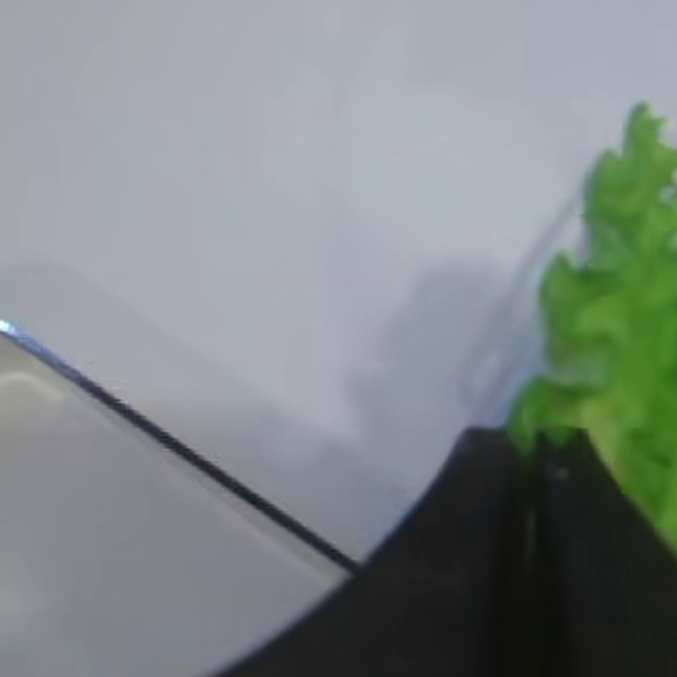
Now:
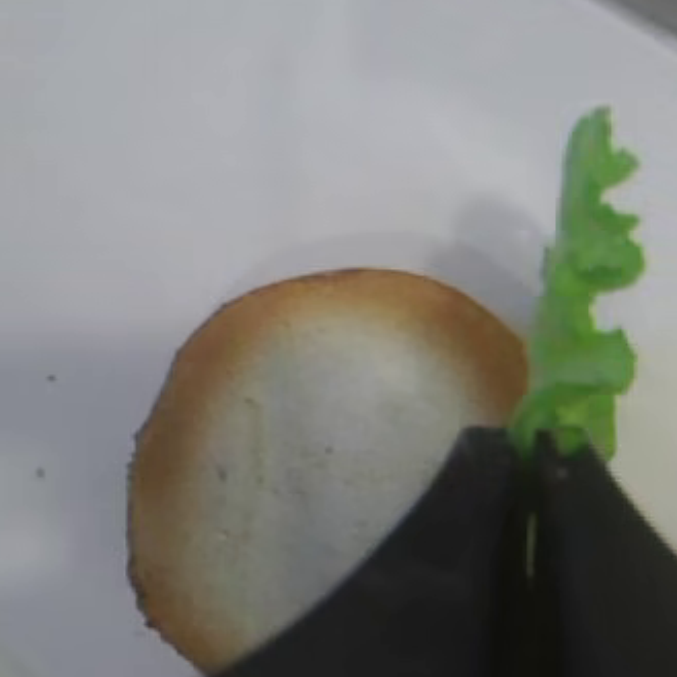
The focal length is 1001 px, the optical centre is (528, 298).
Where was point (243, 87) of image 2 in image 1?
out of view
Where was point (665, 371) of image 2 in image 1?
out of view
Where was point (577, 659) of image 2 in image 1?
on the gripper
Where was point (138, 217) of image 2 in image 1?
out of view
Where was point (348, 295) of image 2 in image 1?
out of view
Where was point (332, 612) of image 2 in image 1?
on the gripper
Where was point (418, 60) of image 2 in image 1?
out of view
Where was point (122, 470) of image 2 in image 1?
out of view
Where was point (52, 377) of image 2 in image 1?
out of view
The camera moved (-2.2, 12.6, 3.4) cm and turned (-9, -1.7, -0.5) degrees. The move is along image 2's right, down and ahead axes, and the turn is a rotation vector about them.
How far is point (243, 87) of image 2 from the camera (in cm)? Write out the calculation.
Same point in image 1: out of view, so can't triangulate
Depth by eye ≈ 24.3 cm
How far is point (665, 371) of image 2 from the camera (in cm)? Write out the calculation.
Same point in image 1: out of view, so can't triangulate
Depth by eye ≈ 21.8 cm
